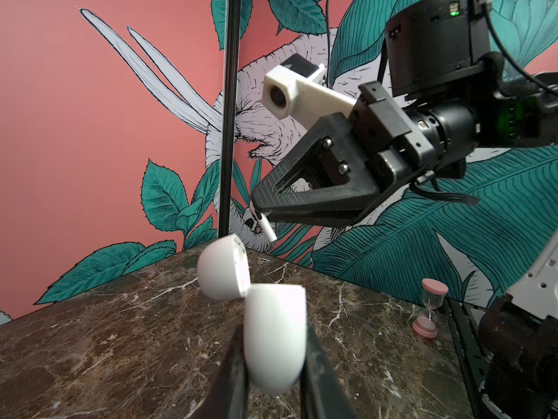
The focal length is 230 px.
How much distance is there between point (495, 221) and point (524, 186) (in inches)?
3.52

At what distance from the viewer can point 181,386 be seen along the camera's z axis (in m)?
0.339

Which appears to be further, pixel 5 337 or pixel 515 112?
pixel 5 337

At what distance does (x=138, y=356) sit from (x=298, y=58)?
452 mm

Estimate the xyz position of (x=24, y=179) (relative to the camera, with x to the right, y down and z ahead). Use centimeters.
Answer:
(-47.4, -5.2, 42.3)

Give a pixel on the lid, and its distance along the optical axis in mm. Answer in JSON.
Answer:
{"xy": [223, 271], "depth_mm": 79}

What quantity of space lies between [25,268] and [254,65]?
78.0 centimetres

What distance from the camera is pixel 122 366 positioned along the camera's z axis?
355 mm

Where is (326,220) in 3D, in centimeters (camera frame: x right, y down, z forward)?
(3.5, 0.7, 18.0)

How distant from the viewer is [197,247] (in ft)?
2.546

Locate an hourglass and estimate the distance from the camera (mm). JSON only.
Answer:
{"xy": [429, 311], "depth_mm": 496}

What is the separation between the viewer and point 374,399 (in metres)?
0.354

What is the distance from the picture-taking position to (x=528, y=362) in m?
0.295

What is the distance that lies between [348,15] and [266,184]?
701mm

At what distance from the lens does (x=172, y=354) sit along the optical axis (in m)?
0.386

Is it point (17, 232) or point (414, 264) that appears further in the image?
point (414, 264)

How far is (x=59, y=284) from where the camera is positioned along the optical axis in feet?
1.634

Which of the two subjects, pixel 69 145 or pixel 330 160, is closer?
pixel 330 160

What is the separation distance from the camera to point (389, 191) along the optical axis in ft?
0.503
